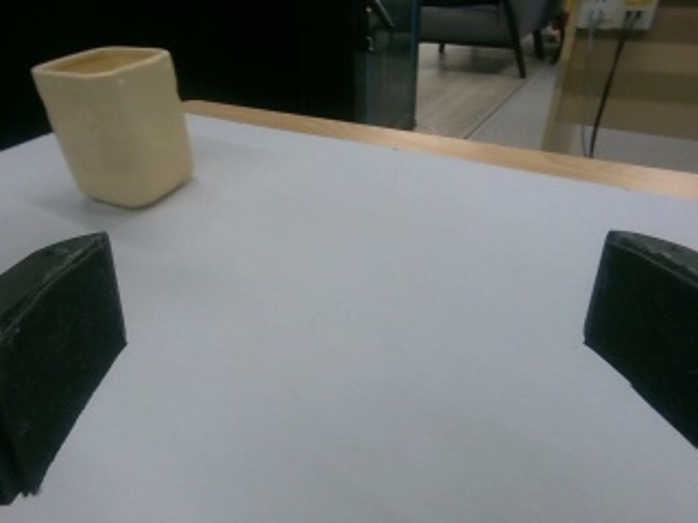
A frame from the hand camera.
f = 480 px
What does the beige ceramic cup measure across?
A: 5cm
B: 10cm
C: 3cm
B

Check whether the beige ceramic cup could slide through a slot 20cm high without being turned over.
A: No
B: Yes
B

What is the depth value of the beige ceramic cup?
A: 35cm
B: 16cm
A

